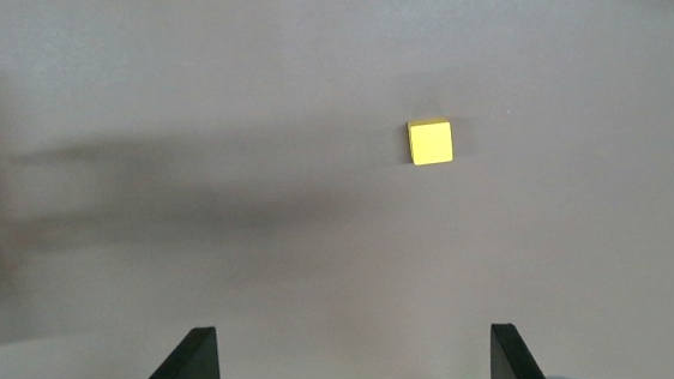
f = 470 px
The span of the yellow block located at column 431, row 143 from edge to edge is 5.2 cm.
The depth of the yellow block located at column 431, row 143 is 58.0 cm.
